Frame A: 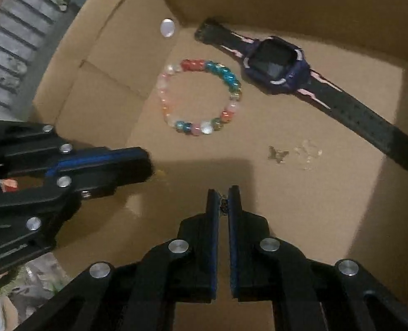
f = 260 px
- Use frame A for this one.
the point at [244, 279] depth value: 7.1 cm.
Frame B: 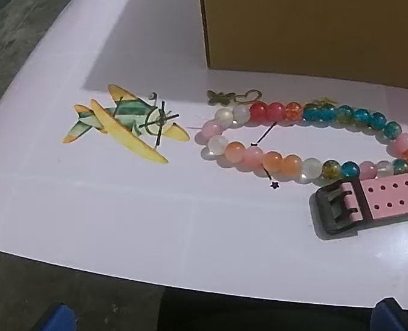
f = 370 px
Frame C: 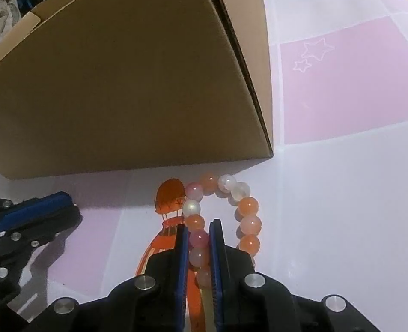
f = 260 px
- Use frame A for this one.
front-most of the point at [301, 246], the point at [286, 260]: The point at [286, 260].
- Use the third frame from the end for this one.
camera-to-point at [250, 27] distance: 20.8 cm.
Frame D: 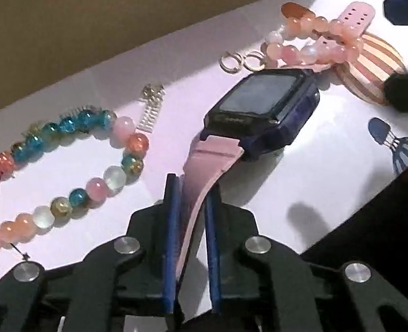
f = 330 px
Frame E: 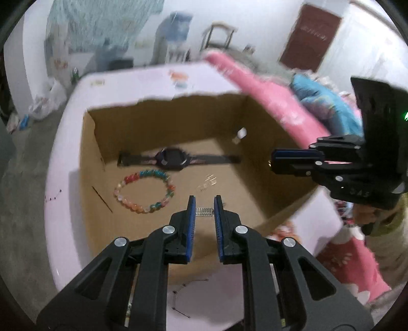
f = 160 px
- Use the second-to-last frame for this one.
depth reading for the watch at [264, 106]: 13.1 cm.
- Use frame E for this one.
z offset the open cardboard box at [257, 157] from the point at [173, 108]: 8.1 cm.
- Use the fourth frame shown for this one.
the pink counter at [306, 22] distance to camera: 17.9 cm.
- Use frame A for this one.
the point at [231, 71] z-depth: 21.2 cm.
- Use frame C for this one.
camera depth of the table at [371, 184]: 10.5 cm.
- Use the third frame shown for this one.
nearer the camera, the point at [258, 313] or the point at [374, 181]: The point at [258, 313].
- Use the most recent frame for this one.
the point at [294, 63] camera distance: 211.4 cm.
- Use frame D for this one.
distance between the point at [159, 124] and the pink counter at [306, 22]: 11.3 cm.
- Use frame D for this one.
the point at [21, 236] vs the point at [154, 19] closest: The point at [21, 236].
